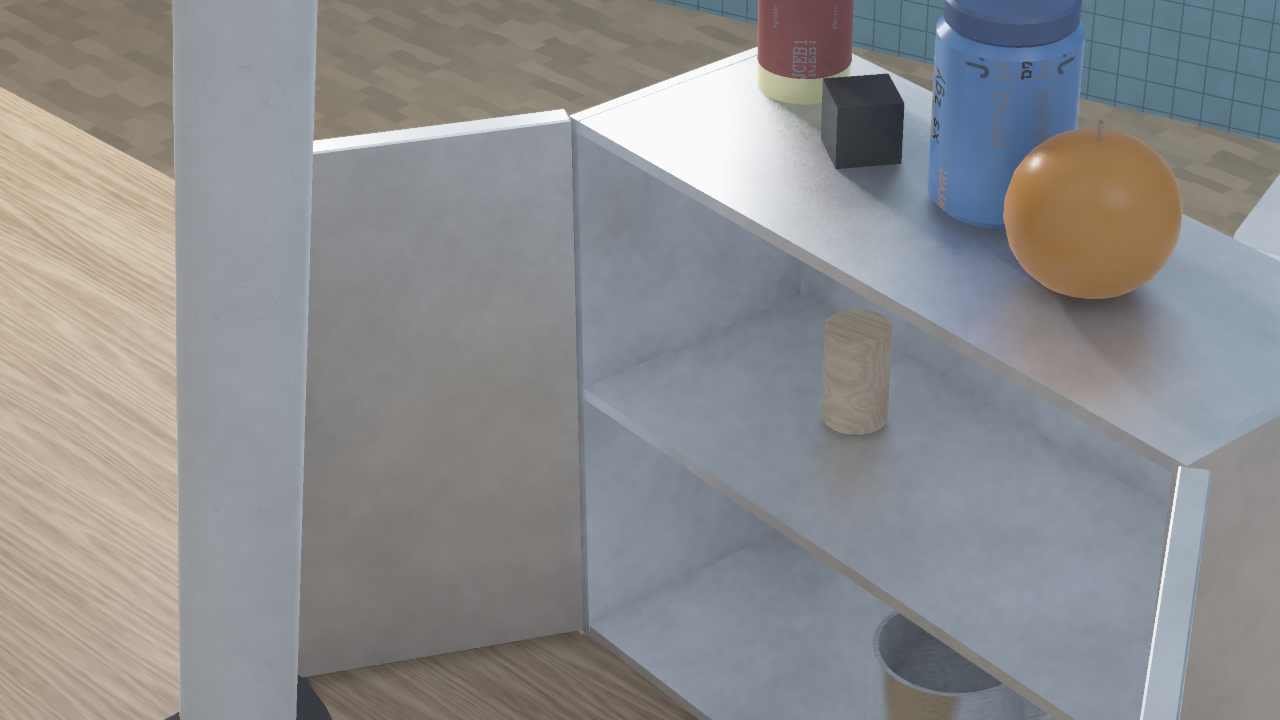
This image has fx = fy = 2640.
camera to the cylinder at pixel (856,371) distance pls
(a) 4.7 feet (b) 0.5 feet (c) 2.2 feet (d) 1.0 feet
(a) 4.7 feet
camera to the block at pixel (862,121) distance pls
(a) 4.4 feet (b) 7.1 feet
(a) 4.4 feet
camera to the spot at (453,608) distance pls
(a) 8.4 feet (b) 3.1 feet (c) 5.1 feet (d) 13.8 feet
(c) 5.1 feet
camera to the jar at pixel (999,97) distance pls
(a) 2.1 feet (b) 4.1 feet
(b) 4.1 feet
